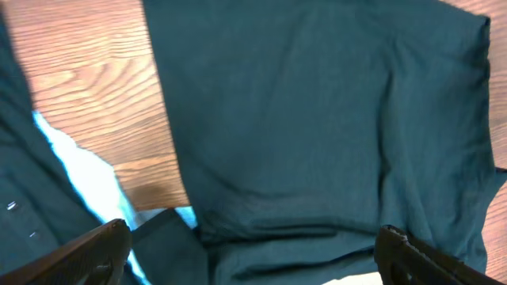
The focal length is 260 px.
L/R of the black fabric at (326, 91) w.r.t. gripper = right
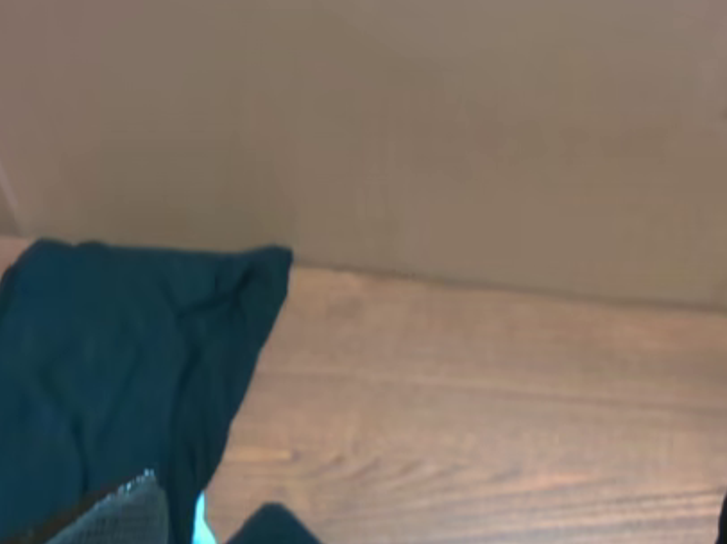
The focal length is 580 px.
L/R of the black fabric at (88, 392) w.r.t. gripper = left
